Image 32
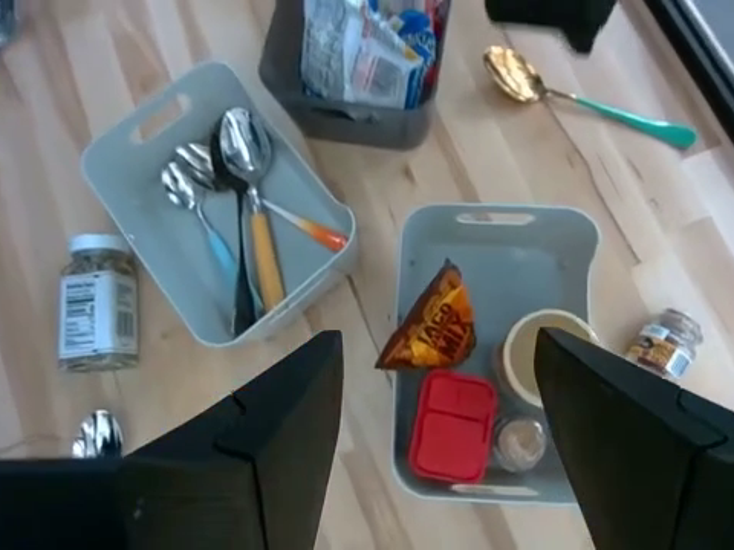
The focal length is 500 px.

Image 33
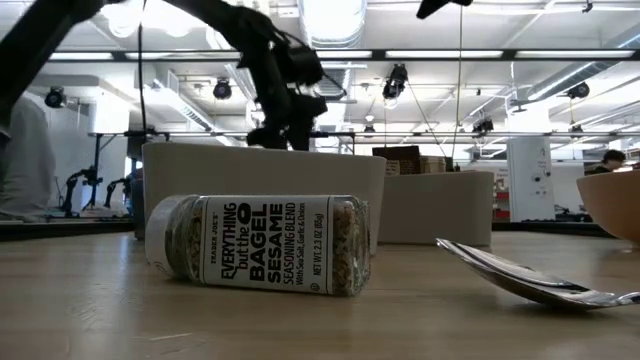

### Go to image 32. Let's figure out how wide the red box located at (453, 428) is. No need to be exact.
about 50mm

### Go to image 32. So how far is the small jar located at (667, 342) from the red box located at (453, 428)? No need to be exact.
about 177mm

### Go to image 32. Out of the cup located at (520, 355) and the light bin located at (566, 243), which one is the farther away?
the light bin

